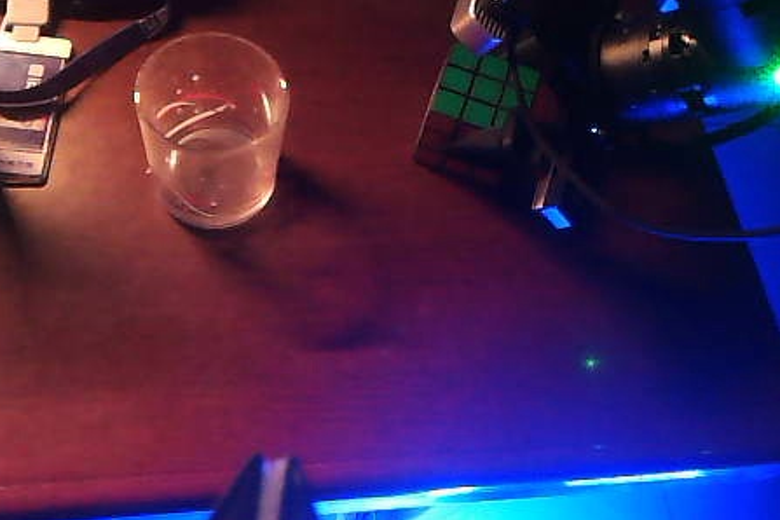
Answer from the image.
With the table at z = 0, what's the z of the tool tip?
The drop is 33.6 centimetres.

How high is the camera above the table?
It's 43.7 centimetres up.

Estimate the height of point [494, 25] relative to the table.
Its height is 14.5 centimetres.

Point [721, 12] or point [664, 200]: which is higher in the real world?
Point [721, 12] is higher.

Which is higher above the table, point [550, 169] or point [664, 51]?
Point [664, 51] is higher.

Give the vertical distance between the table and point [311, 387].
It's 0.0 centimetres up.

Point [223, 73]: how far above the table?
Its height is 5.9 centimetres.

